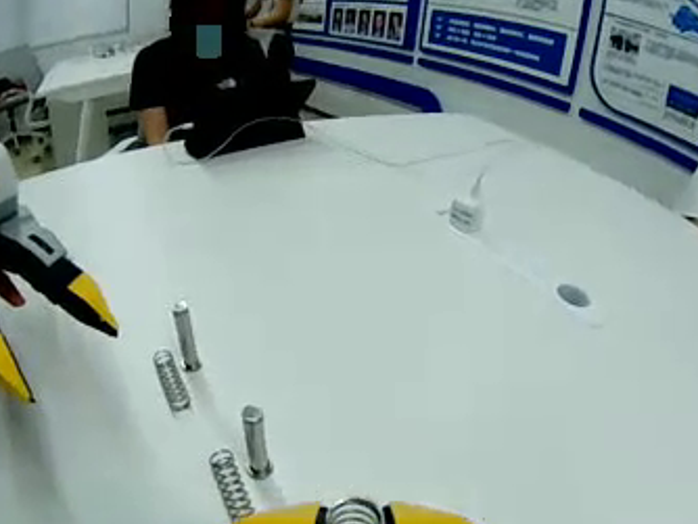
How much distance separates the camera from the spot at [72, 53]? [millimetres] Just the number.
3355
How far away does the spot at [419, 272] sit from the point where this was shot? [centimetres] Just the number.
45.4
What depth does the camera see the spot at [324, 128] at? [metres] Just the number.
0.905
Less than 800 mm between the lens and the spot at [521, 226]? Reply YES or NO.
YES
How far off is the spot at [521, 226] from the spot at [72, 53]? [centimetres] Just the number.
454.2
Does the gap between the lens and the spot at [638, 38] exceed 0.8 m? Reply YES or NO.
YES
